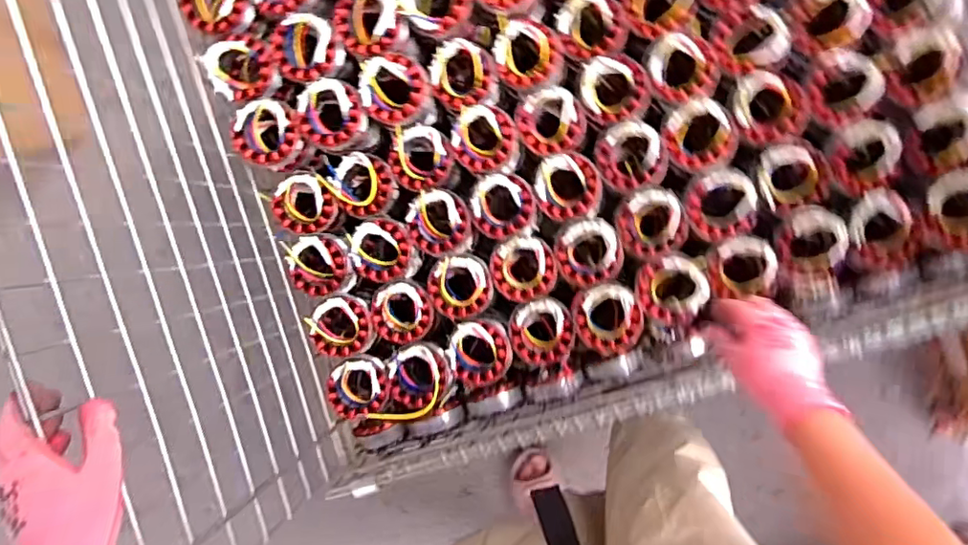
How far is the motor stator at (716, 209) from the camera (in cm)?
75.5
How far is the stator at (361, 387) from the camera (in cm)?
84.5
